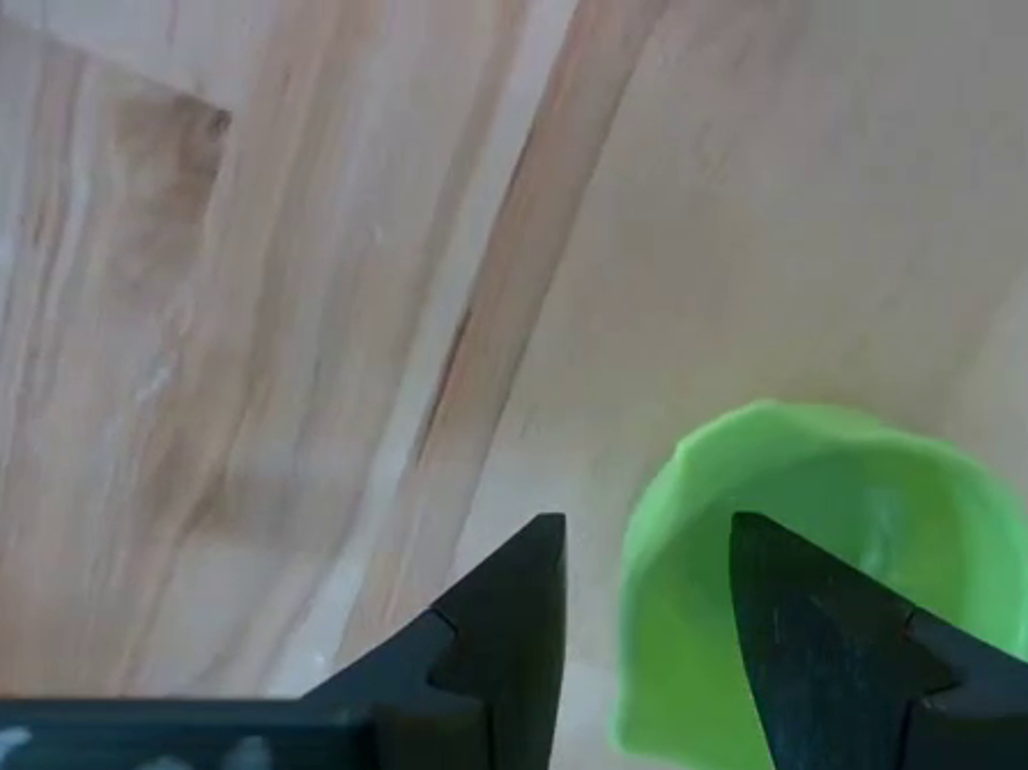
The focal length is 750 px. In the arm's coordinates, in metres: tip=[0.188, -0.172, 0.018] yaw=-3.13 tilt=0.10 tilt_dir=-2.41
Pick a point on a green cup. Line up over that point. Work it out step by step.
Green cup: pixel (863, 483)
Spot straight below the gripper: (631, 475)
Offset right in the image ~ 0.043 m
Offset up in the image ~ -0.001 m
Image right, in the arm's axes = (cos(yaw), sin(yaw)) = (cos(-3.13), sin(-3.13)) = (-1.000, -0.012)
Image up, in the arm's axes = (-sin(yaw), cos(yaw)) = (0.012, -1.000)
Move = offset right * image right + offset up * image up = 0.043 * (-1.000, -0.012) + (-0.001) * (0.012, -1.000) = (-0.043, 0.000) m
New position = tip + move = (0.188, -0.172) + (-0.043, 0.000) = (0.145, -0.172) m
Distance to move = sqrt((-0.043)**2 + 0.000**2) = 0.043 m
Lined up before the move (within 0.02 m)? 0.043 >= 0.02, so no
